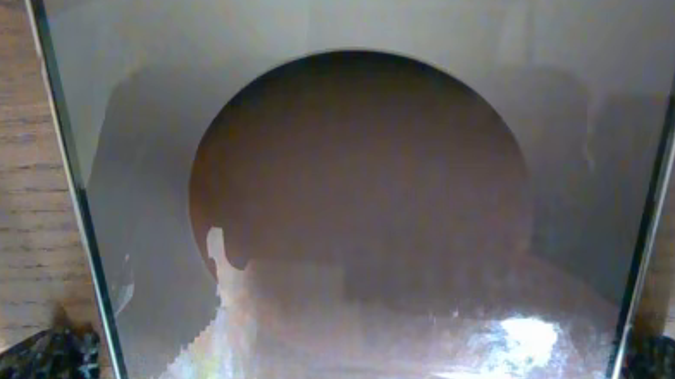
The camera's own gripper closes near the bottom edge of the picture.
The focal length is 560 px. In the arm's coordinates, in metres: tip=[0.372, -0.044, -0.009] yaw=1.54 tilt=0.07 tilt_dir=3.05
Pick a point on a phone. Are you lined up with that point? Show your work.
Phone: at (369, 45)
Where the gripper would land: (365, 366)
Gap right in the picture ≈ -0.001 m
Gap up in the picture ≈ 0.054 m
Picture right, in the arm's axes = (cos(yaw), sin(yaw)) = (cos(1.54), sin(1.54)) = (0.031, 1.000)
Picture up, in the arm's axes = (-sin(yaw), cos(yaw)) = (-1.000, 0.031)
Move = gap right × picture right + gap up × picture up = -0.001 × (0.031, 1.000) + 0.054 × (-1.000, 0.031) = (-0.054, 0.001) m
Goal = tip + move = (0.372, -0.044) + (-0.054, 0.001) = (0.318, -0.043) m
Length of the move = √((-0.054)² + 0.001²) = 0.054 m
Lined up (within 0.02 m)? 0.054 ≥ 0.02, so no
